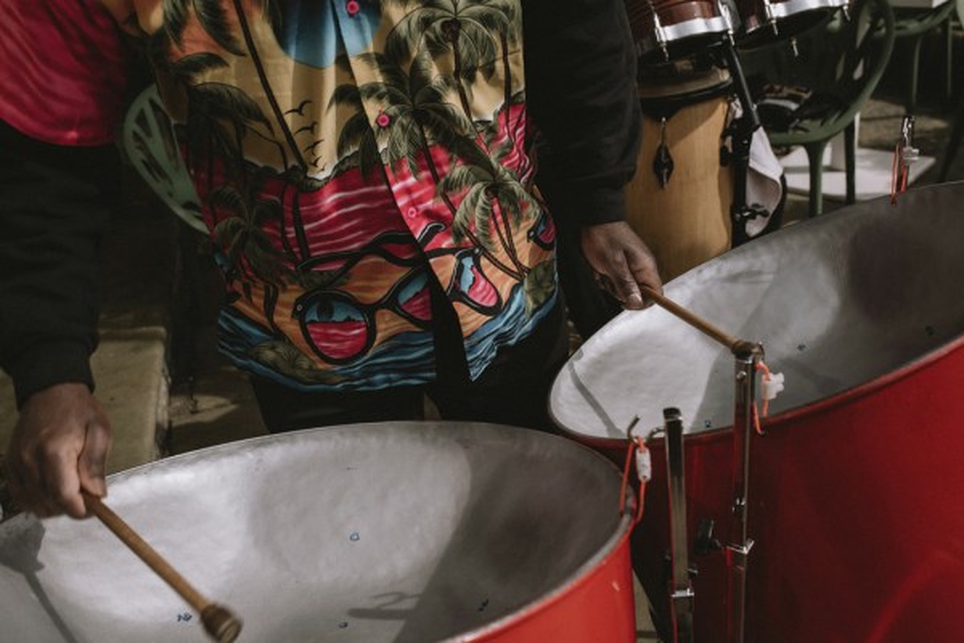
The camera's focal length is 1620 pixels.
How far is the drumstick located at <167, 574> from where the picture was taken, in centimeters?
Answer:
Its depth is about 156.5 cm.
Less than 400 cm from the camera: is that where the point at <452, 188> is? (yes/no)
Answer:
yes
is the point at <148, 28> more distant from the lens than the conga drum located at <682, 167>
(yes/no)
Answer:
no
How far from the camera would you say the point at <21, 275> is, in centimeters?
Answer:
Approximately 178.9 cm.
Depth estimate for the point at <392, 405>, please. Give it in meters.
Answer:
It's roughly 1.946 m from the lens.
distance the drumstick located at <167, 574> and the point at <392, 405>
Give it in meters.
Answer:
About 0.452 m apart.
